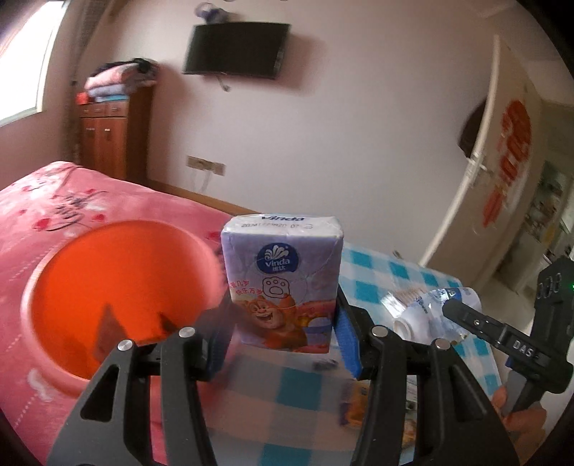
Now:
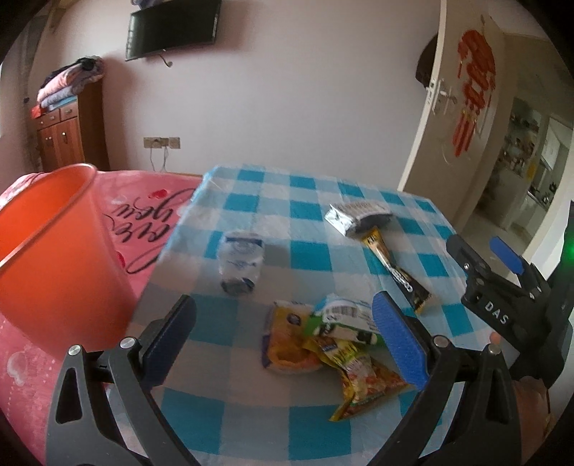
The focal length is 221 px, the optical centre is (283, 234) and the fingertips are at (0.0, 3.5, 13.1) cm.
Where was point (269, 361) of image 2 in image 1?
[347, 421]
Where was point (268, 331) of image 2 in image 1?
[347, 400]
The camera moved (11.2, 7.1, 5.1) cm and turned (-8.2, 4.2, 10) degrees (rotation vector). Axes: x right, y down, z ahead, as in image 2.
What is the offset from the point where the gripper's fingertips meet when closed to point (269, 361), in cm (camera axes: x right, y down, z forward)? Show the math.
Same point in image 1: (347, 421)
Lens distortion: too large to triangulate
Depth by eye ~ 17.5 cm
Right of the camera ~ -1.3 cm
Down from the camera ~ 11.5 cm
Offset = (right, down, depth) - fingertips = (-1.3, 11.5, 17.5) - (0.0, 3.5, 13.1) = (-1.3, 8.0, 4.4) cm
Between the fingers? no
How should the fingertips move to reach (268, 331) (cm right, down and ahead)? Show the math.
Same point in image 1: (347, 400)
Lens distortion: too large to triangulate
Depth by eye ~ 19.6 cm
Right of the camera ~ -1.4 cm
Down from the camera ~ 9.3 cm
Offset = (right, down, depth) - fingertips = (-1.4, 9.3, 19.6) - (0.0, 3.5, 13.1) = (-1.4, 5.8, 6.5) cm
Between the fingers? no
